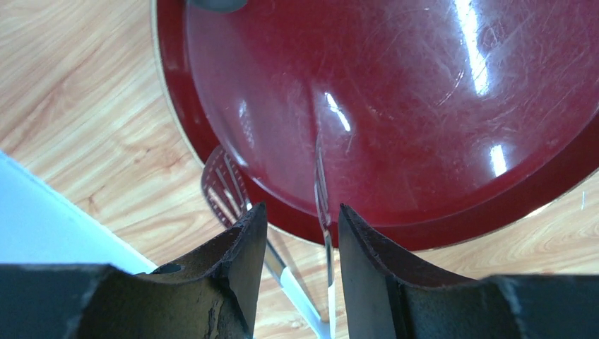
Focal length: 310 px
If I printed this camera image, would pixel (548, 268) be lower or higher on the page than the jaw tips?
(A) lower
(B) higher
A
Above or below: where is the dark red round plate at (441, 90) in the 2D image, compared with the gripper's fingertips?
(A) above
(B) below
A
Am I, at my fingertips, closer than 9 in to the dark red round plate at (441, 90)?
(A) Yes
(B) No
A
